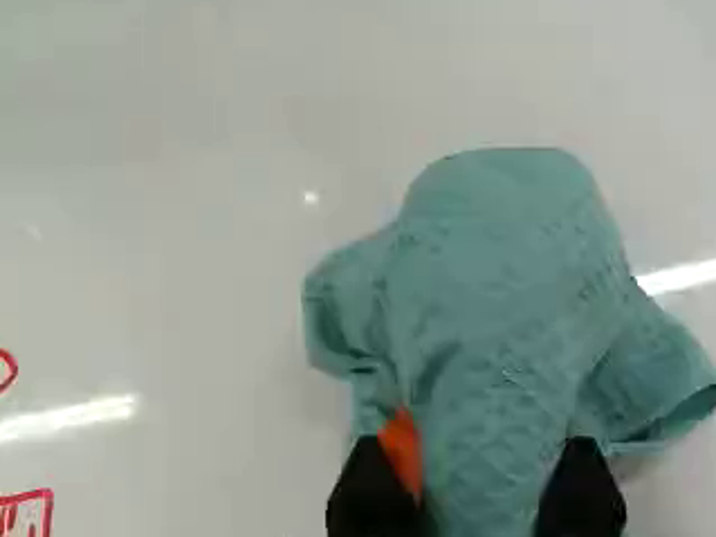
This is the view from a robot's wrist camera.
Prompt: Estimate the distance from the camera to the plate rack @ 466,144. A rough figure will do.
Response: plate rack not visible

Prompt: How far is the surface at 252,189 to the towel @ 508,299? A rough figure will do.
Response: 181 millimetres

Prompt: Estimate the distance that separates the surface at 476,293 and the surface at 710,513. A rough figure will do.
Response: 134 millimetres

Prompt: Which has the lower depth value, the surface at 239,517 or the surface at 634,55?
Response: the surface at 239,517

